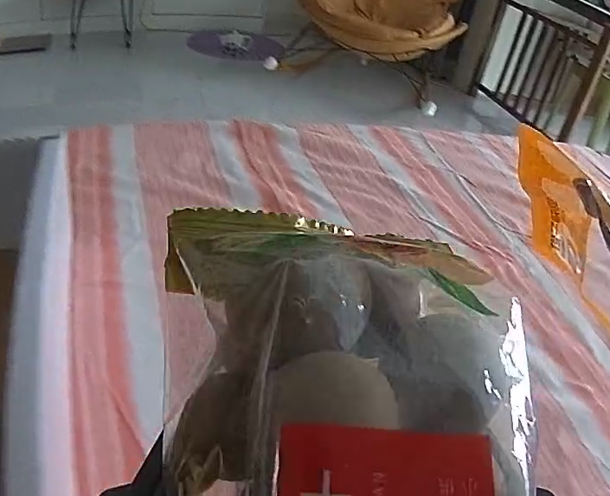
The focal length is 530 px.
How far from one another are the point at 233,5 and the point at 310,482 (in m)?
2.972

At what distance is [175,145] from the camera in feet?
1.893

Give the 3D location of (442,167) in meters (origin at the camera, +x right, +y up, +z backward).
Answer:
(0.175, 0.105, -0.662)

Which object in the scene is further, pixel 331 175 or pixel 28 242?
pixel 331 175

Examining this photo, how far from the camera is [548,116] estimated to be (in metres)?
2.228

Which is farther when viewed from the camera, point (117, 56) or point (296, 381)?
point (117, 56)

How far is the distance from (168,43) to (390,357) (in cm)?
277.7

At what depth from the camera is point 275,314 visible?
0.306 ft

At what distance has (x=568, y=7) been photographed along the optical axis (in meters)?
1.968

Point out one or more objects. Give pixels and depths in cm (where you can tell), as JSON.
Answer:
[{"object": "white box", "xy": [31, 260], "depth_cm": 25.9}, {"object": "orange pack", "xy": [568, 218]}]

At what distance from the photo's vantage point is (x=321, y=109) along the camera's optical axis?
213.3 cm

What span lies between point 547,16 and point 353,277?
99.52 inches

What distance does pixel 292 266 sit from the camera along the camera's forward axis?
10.0 centimetres

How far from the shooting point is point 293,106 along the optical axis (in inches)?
83.43

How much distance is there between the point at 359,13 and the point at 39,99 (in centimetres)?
142.6

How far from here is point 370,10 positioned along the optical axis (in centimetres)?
226.9

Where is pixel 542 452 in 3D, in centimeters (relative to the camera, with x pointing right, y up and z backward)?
(17.1, -14.4, -33.3)

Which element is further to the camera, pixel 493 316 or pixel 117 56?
pixel 117 56
